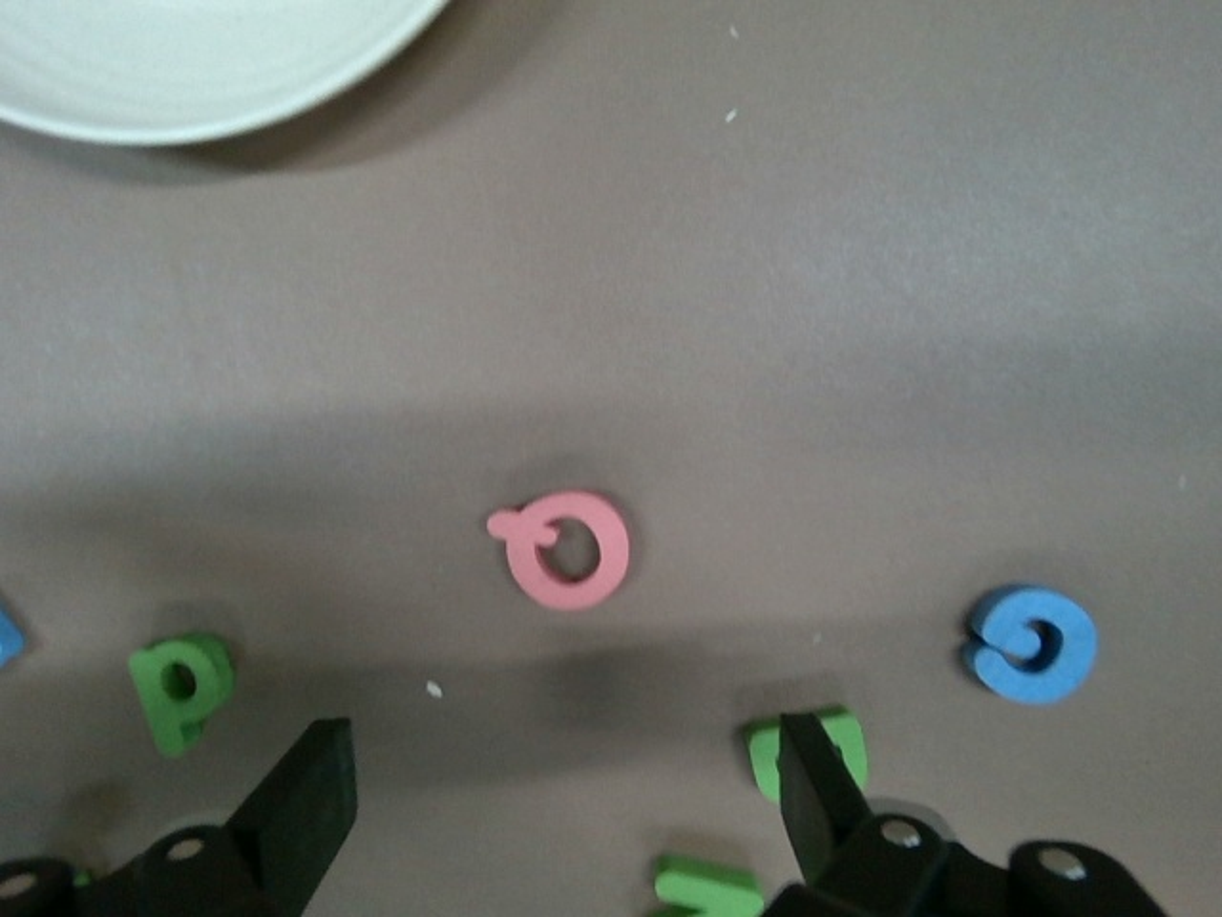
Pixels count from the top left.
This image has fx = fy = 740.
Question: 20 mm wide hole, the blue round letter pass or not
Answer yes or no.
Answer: No

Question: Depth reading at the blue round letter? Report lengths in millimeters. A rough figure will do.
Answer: 199 mm

